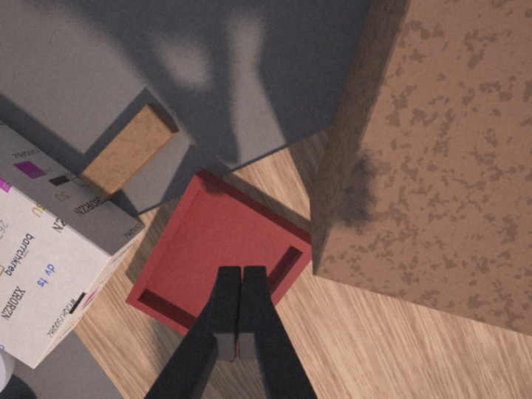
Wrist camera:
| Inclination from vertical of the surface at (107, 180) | 90 degrees |
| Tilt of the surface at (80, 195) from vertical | 0 degrees |
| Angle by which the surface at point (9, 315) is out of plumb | 90 degrees |
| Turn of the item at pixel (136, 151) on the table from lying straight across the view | 41 degrees |
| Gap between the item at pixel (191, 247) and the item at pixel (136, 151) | 2.4 centimetres |
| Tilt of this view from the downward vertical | 19 degrees |
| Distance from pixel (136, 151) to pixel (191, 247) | 6.6 centimetres |
